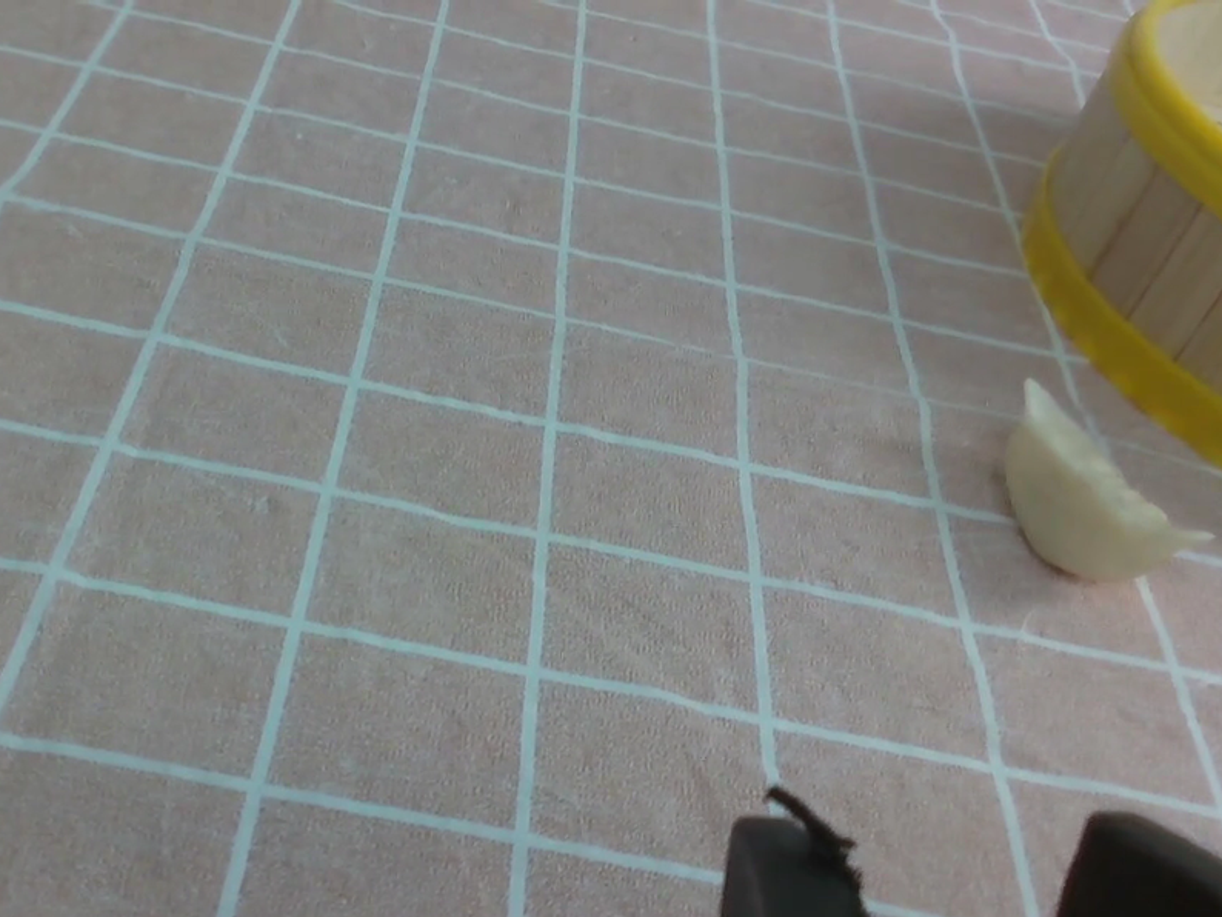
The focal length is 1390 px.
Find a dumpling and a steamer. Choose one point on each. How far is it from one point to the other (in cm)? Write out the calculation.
Dumpling: pixel (1084, 499), depth ≈ 32.7 cm
Steamer: pixel (1216, 310), depth ≈ 35.9 cm
Offset across the image ≈ 7.0 cm
Depth offset = 35.9 - 32.7 = 3.2 cm
Distance = √(offset across the image² + depth offset²) = √(7.0² + 3.2²) = 7.7 cm
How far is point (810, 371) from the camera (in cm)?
37.4
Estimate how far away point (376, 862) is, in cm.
24.2
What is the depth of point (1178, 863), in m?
0.105
